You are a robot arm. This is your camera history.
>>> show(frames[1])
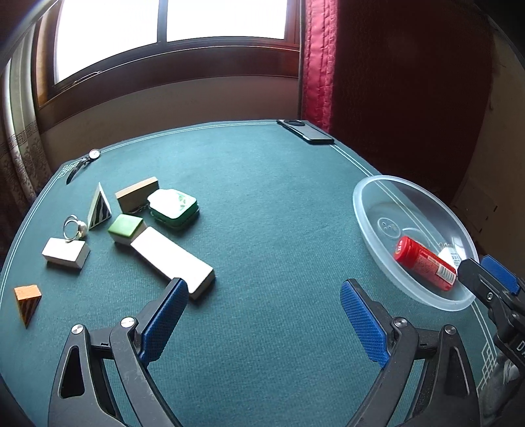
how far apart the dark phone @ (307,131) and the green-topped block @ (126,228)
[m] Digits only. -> 0.438
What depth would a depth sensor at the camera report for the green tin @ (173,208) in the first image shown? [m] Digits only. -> 0.207
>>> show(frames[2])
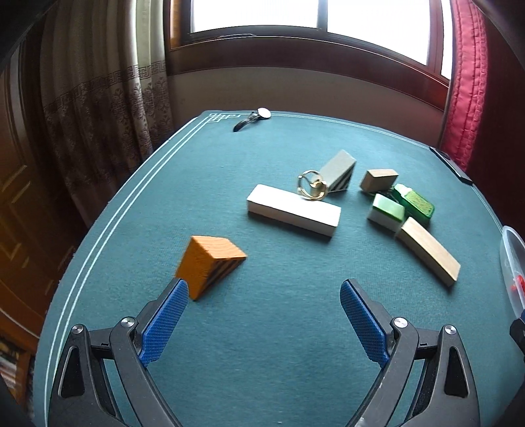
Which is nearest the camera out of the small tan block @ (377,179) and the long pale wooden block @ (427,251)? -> long pale wooden block
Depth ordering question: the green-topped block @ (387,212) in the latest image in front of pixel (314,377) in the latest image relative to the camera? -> No
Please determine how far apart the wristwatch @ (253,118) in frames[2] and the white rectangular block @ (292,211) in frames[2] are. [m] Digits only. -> 0.283
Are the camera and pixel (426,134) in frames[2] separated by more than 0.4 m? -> Yes
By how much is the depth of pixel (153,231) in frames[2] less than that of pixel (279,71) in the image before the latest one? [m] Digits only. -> 0.369
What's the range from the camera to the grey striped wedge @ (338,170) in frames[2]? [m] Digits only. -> 0.220
